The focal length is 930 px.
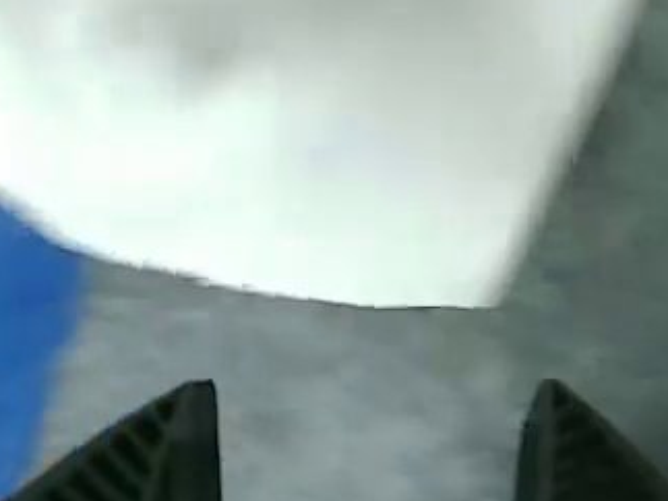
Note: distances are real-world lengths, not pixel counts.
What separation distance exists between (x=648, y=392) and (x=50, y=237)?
0.14m

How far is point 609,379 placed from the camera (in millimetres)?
215

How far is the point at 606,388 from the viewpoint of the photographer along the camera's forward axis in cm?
21.6

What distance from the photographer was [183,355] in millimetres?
220

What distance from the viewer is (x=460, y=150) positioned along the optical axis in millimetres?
205

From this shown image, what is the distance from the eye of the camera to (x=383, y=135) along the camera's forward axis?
8.07 inches

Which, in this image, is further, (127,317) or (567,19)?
(127,317)

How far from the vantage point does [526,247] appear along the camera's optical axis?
0.21 metres

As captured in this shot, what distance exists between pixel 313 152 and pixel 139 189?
0.133 feet

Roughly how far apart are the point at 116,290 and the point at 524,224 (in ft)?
0.31

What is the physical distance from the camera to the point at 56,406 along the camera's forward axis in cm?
22.5

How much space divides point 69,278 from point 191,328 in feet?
0.10

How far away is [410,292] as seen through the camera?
21.3 centimetres

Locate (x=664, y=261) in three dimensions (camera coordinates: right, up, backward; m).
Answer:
(0.071, -0.002, -0.208)

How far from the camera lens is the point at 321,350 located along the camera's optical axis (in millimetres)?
218

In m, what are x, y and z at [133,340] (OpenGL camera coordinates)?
(-0.048, -0.022, -0.220)

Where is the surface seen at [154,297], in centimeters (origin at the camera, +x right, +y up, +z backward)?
(-4.2, -1.1, -21.7)

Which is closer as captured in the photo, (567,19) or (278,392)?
(567,19)

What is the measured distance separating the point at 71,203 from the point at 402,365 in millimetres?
85

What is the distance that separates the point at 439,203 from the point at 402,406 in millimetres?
49
